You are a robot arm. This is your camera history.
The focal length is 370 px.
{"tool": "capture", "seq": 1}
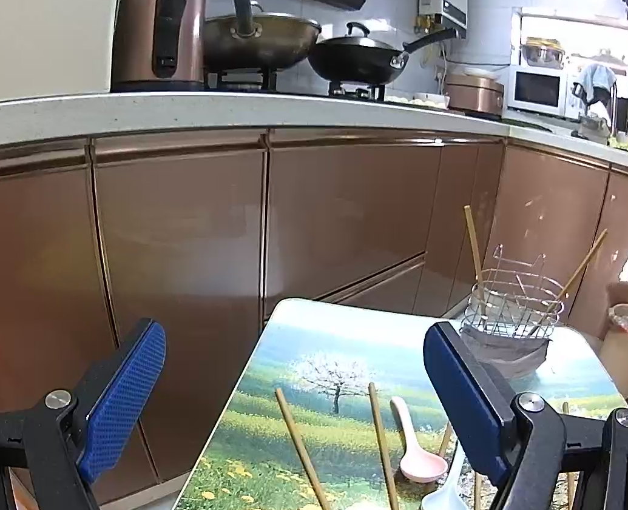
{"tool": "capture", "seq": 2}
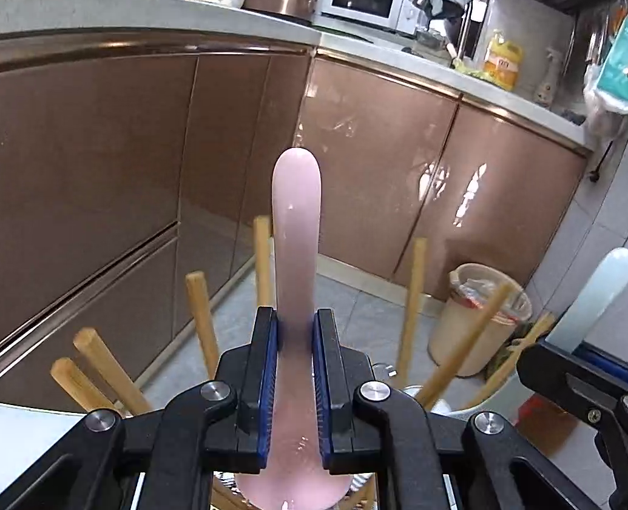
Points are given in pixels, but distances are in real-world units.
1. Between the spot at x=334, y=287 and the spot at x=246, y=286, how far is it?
roughly 31.3 centimetres
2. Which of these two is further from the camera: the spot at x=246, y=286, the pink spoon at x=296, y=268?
the spot at x=246, y=286
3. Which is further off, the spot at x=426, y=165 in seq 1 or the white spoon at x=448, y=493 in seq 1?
the spot at x=426, y=165 in seq 1
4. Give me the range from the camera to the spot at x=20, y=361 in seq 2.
roughly 35.2 centimetres
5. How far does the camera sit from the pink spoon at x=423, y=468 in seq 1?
roughly 33.1 centimetres
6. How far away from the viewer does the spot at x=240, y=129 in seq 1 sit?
roughly 48.9 centimetres
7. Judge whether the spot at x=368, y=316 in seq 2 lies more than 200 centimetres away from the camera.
no
